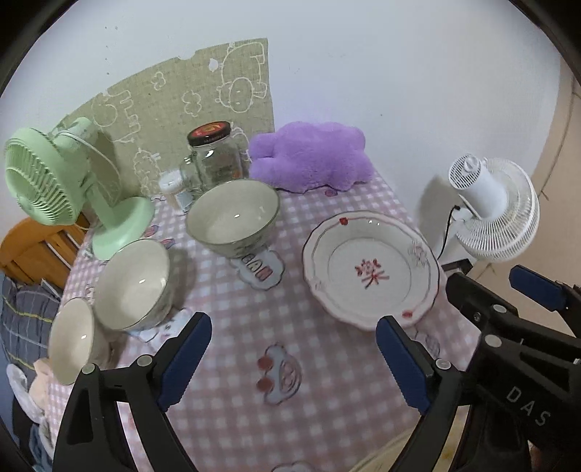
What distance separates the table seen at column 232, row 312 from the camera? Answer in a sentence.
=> The table seen at column 232, row 312 is at a depth of 25.5 cm.
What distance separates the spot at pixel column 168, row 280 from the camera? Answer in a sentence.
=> The spot at pixel column 168, row 280 is at a depth of 20.8 cm.
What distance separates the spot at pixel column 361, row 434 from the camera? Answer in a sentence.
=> The spot at pixel column 361, row 434 is at a depth of 16.2 cm.
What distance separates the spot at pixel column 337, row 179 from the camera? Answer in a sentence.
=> The spot at pixel column 337, row 179 is at a depth of 36.3 cm.
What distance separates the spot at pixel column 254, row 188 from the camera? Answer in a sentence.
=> The spot at pixel column 254, row 188 is at a depth of 30.2 cm.
